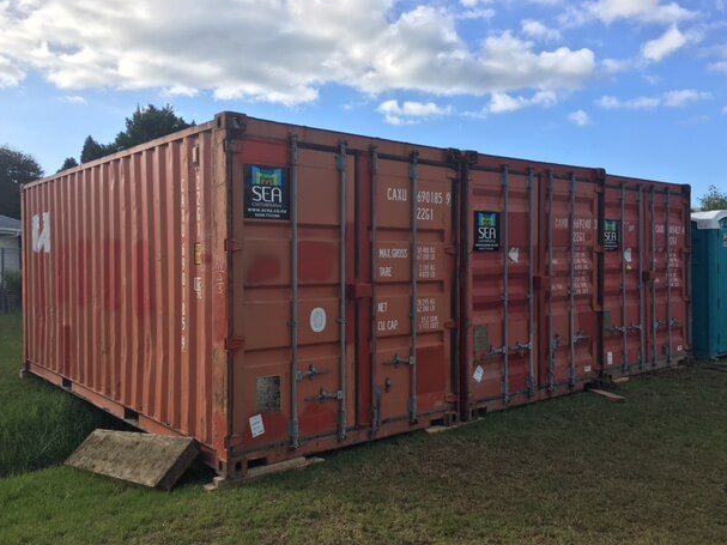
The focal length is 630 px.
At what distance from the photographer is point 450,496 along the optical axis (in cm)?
491

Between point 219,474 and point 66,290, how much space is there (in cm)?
461

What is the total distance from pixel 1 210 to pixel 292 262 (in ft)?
142

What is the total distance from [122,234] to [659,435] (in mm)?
6051

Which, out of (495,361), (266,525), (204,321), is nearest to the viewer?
(266,525)

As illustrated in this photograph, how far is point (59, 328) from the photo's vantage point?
8796mm

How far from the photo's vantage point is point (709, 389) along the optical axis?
855 cm

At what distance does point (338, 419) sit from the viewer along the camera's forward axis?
19.2 feet

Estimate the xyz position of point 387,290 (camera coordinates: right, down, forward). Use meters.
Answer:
(0.24, 0.18, 6.22)

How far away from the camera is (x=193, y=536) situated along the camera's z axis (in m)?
4.25

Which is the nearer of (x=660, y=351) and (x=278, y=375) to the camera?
(x=278, y=375)

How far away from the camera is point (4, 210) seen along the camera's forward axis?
42.0 meters

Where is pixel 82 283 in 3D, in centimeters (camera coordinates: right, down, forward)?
(-354, 14, 802)

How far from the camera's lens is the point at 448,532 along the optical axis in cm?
428

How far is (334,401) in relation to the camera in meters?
5.85

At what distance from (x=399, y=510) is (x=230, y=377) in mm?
1700

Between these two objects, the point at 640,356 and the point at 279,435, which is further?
the point at 640,356

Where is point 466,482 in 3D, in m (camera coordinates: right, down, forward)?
(0.85, 1.73, 5.23)

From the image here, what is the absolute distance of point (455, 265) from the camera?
689 cm

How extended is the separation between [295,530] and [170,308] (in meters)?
2.52

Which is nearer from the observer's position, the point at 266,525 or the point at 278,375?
the point at 266,525

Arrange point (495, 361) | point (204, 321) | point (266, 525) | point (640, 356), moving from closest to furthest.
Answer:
point (266, 525) < point (204, 321) < point (495, 361) < point (640, 356)

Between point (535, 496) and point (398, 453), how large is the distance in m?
1.40
